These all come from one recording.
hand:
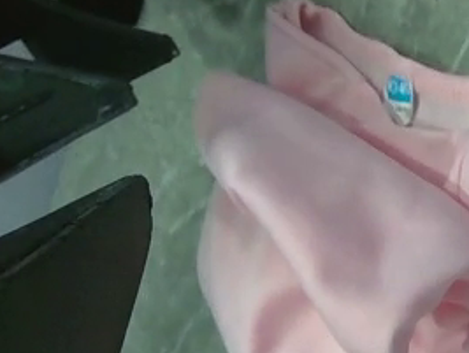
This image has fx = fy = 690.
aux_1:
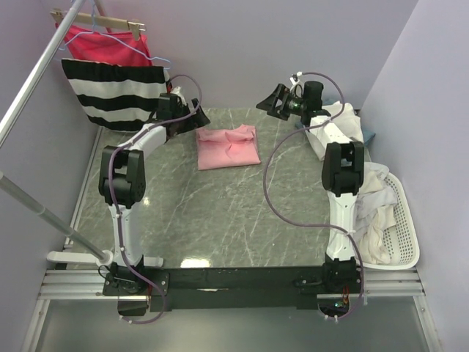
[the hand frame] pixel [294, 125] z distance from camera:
320 mm.
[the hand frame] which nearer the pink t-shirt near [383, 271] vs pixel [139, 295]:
The pink t-shirt near [383, 271].
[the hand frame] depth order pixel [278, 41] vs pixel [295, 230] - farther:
Pixel [278, 41].
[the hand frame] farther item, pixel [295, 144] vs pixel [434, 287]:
Pixel [295, 144].
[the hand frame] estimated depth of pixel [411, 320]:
223 mm.
